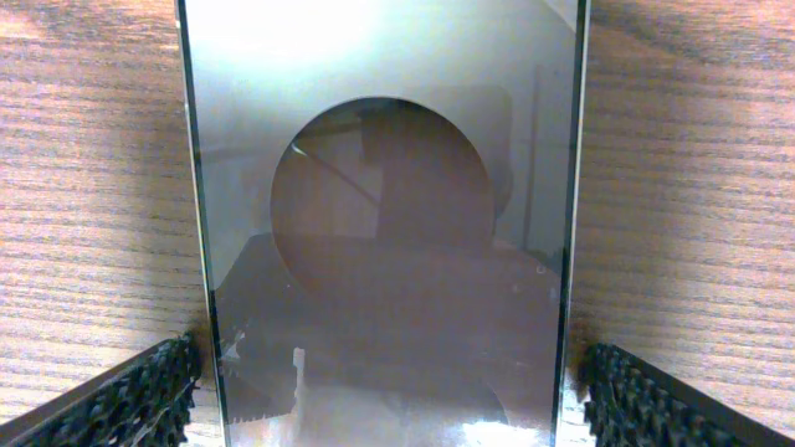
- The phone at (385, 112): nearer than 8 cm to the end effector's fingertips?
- Yep.
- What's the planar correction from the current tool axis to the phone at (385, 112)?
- 0.2 cm to the left; 5.7 cm up.
